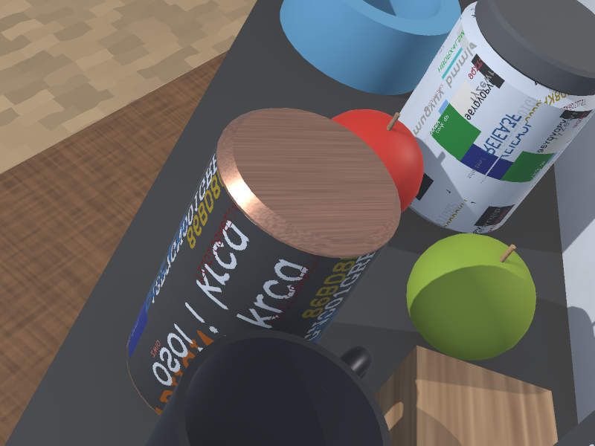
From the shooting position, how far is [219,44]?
1.627 m

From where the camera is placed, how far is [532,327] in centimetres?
48.1

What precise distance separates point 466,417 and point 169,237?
162mm

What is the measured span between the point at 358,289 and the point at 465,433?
0.127 metres

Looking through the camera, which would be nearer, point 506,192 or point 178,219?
point 178,219

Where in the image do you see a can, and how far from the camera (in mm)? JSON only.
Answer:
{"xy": [265, 242], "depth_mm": 283}

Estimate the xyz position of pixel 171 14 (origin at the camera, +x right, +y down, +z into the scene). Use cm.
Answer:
(-22.4, -37.0, 163.0)

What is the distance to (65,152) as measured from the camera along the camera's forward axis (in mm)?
436

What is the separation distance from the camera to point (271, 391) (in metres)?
0.315

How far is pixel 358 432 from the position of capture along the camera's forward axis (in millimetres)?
297

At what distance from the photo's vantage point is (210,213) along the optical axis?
29.5cm

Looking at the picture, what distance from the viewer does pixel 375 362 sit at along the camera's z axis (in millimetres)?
423

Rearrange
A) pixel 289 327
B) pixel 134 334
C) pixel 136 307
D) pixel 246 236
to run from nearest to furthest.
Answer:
1. pixel 246 236
2. pixel 289 327
3. pixel 134 334
4. pixel 136 307

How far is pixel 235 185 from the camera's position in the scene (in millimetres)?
285

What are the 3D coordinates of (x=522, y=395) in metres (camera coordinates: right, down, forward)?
(0.088, 0.067, 0.359)

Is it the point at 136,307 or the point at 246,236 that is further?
the point at 136,307

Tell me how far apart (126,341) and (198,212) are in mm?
98

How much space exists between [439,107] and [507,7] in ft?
0.194
